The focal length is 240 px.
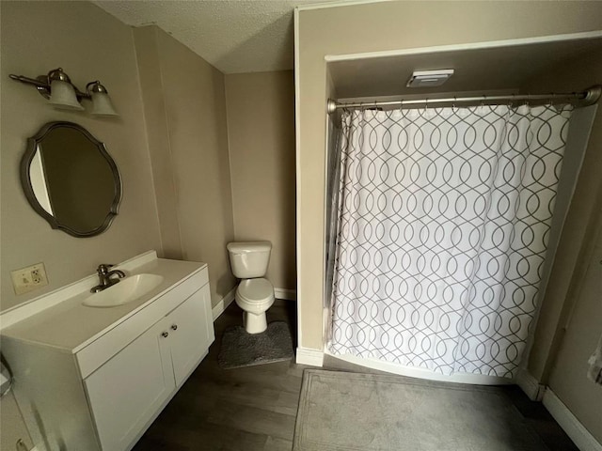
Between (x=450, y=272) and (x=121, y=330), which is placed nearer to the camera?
(x=121, y=330)

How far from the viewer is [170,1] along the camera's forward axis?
135 centimetres

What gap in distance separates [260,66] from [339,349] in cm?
249

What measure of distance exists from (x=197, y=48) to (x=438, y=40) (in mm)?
1672

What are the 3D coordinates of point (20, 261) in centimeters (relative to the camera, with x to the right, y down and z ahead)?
(-126, 16, 109)

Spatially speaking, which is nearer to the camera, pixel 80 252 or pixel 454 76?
pixel 80 252

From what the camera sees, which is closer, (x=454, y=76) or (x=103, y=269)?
(x=103, y=269)

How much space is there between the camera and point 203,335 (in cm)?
177

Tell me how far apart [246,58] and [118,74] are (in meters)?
0.97

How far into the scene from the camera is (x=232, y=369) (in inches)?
70.3

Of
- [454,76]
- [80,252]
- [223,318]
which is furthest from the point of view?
[223,318]

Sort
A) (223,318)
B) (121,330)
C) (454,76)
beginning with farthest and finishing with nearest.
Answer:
(223,318) → (454,76) → (121,330)

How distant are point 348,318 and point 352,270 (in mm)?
386

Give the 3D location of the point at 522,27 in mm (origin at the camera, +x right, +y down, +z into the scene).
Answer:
(1089, -974, 1192)

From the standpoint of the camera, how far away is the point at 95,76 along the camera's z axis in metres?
1.39

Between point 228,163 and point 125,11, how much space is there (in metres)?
1.27

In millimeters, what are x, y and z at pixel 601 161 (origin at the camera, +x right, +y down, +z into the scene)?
(1492, -320, 1204)

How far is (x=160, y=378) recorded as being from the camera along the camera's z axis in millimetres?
1372

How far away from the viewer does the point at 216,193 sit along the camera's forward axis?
2311 mm

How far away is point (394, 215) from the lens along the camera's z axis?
1480mm

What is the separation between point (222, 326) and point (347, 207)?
165cm

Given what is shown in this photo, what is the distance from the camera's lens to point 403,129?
137 cm

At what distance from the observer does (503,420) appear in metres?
1.43
